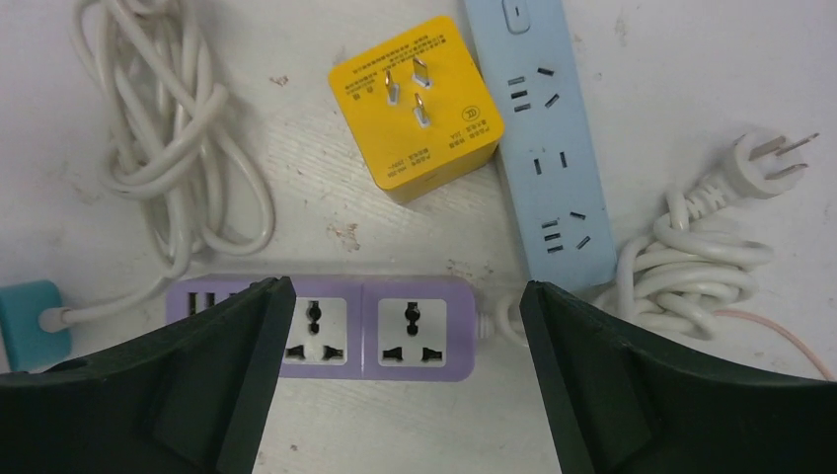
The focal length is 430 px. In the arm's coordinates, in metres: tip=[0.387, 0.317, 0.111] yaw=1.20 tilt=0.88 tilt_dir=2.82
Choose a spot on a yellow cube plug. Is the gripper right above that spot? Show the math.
Yellow cube plug: at (417, 107)
Going straight down, the gripper lands at: (418, 270)
Offset right in the image ≈ 0.002 m
Offset up in the image ≈ 0.072 m
Image right, in the arm's axes = (cos(yaw), sin(yaw)) = (cos(1.20), sin(1.20)) = (0.362, 0.932)
Image up, in the arm's axes = (-sin(yaw), cos(yaw)) = (-0.932, 0.362)
Move = offset right × image right + offset up × image up = 0.002 × (0.362, 0.932) + 0.072 × (-0.932, 0.362) = (-0.066, 0.028) m
New position = tip + move = (0.387, 0.317) + (-0.066, 0.028) = (0.321, 0.345) m
Distance to move = √((-0.066)² + 0.028²) = 0.072 m
Lined up (within 0.02 m)? 0.072 ≥ 0.02, so no
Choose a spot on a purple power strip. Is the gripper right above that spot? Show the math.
Purple power strip: at (395, 328)
Going straight down, the gripper lands at: (418, 270)
Offset right in the image ≈ -0.011 m
Offset up in the image ≈ -0.028 m
Image right, in the arm's axes = (cos(yaw), sin(yaw)) = (cos(1.20), sin(1.20)) = (0.362, 0.932)
Image up, in the arm's axes = (-sin(yaw), cos(yaw)) = (-0.932, 0.362)
Move = offset right × image right + offset up × image up = -0.011 × (0.362, 0.932) + (-0.028) × (-0.932, 0.362) = (0.022, -0.020) m
New position = tip + move = (0.387, 0.317) + (0.022, -0.020) = (0.409, 0.297) m
Distance to move = √(0.022² + (-0.020)²) = 0.030 m
Lined up (within 0.02 m)? 0.030 ≥ 0.02, so no
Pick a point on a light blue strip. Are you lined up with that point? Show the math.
Light blue strip: at (538, 138)
Going straight down, the gripper lands at: (418, 270)
Offset right in the image ≈ 0.059 m
Offset up in the image ≈ 0.065 m
Image right, in the arm's axes = (cos(yaw), sin(yaw)) = (cos(1.20), sin(1.20)) = (0.362, 0.932)
Image up, in the arm's axes = (-sin(yaw), cos(yaw)) = (-0.932, 0.362)
Move = offset right × image right + offset up × image up = 0.059 × (0.362, 0.932) + 0.065 × (-0.932, 0.362) = (-0.039, 0.079) m
New position = tip + move = (0.387, 0.317) + (-0.039, 0.079) = (0.348, 0.396) m
Distance to move = √((-0.039)² + 0.079²) = 0.088 m
Lined up (within 0.02 m)? 0.088 ≥ 0.02, so no
